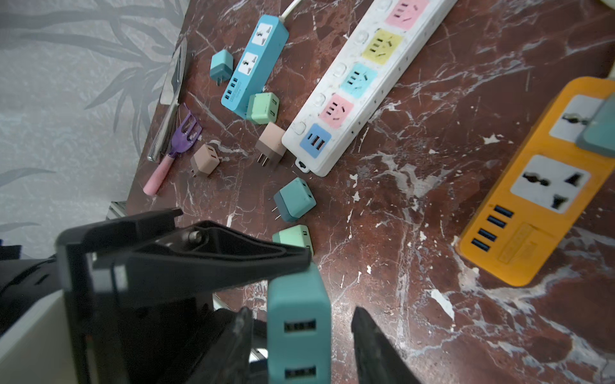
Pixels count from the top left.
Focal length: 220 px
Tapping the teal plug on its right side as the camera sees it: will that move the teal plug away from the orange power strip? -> yes
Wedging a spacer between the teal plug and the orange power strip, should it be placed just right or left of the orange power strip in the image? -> left
